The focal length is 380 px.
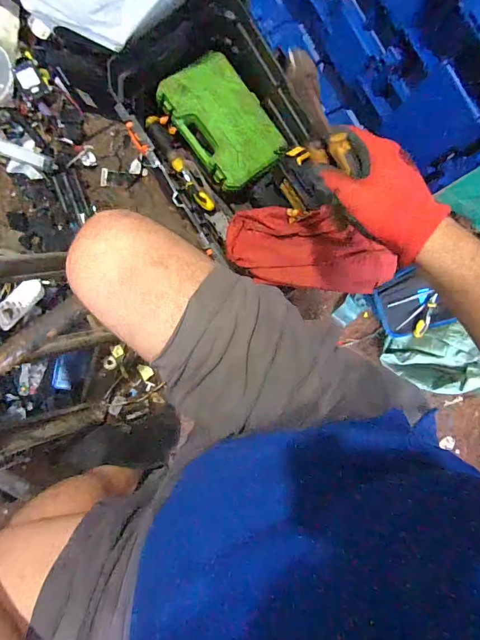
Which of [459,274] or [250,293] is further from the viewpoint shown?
[250,293]

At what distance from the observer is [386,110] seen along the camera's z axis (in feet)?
1.789

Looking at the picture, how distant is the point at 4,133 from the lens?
0.841m

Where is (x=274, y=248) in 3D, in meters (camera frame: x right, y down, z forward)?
(0.058, -0.121, 0.644)

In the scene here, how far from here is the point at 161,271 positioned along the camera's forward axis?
0.365 metres

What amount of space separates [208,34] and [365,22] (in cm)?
31.4

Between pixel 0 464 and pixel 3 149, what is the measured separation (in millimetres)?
686

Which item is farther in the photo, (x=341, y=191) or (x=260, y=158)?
(x=260, y=158)

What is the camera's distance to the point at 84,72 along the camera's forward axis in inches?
28.51

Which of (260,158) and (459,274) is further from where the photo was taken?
(260,158)

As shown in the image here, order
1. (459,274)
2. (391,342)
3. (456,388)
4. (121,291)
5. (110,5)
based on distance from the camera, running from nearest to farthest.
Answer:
1. (459,274)
2. (121,291)
3. (110,5)
4. (456,388)
5. (391,342)

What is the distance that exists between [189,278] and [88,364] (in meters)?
0.568

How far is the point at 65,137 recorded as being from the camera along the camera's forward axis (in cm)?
83.5

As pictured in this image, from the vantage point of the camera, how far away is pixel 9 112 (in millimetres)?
828

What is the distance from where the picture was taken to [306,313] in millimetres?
833

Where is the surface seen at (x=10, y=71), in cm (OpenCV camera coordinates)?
(-47.8, -51.7, 79.1)

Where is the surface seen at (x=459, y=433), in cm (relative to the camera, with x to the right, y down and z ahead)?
(50.1, 26.0, 86.7)

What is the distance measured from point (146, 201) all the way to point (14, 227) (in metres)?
0.307

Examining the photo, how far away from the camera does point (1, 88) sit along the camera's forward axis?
0.797m

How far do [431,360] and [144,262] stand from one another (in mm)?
674

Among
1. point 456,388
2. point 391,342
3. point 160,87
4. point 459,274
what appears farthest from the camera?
point 391,342

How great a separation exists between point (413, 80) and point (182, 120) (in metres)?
0.396

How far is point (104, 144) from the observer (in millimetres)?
819
